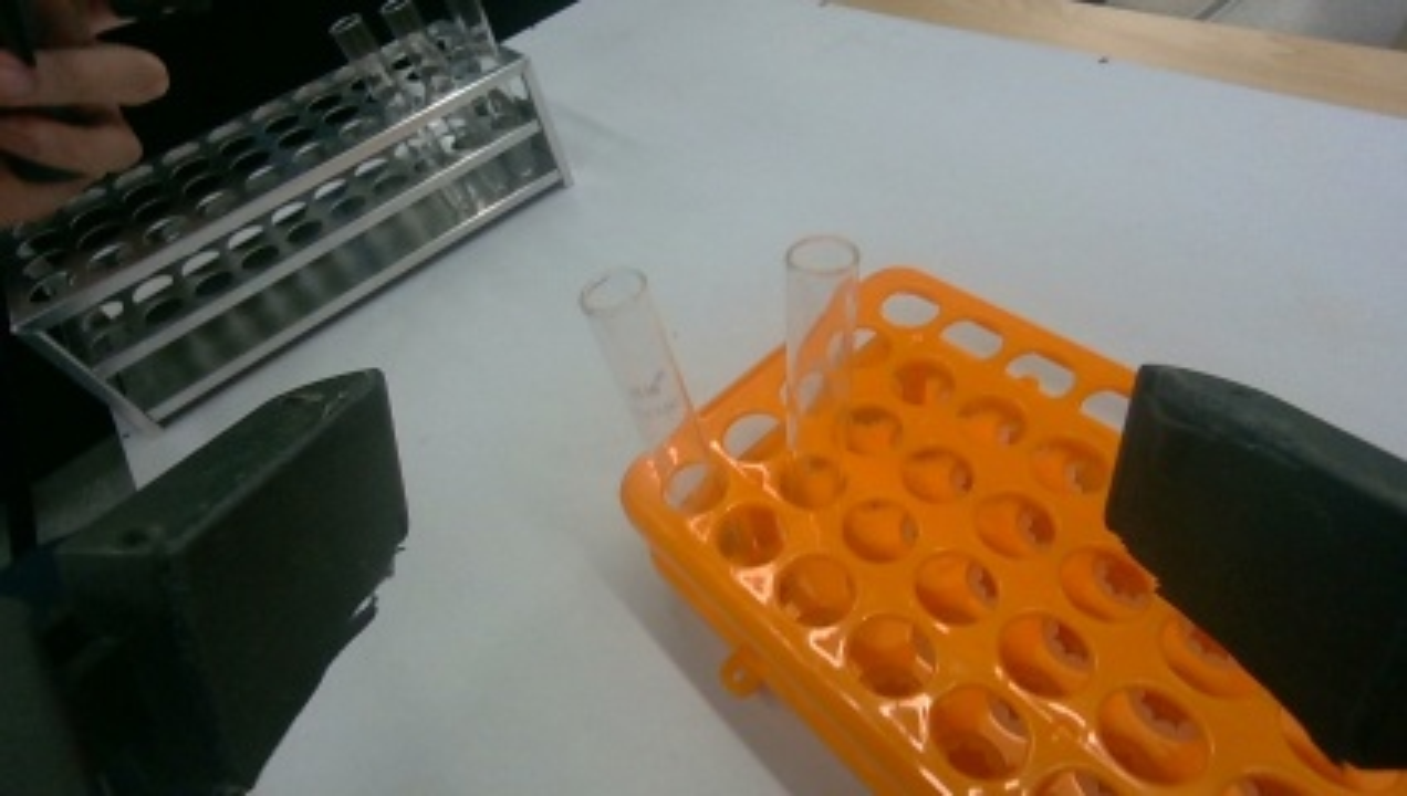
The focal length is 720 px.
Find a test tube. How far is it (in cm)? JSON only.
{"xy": [618, 303], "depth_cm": 15.4}
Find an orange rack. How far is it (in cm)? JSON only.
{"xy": [920, 588], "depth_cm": 16.8}
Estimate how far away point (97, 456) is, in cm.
124.2
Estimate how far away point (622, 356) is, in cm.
15.6
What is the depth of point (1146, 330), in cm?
26.2
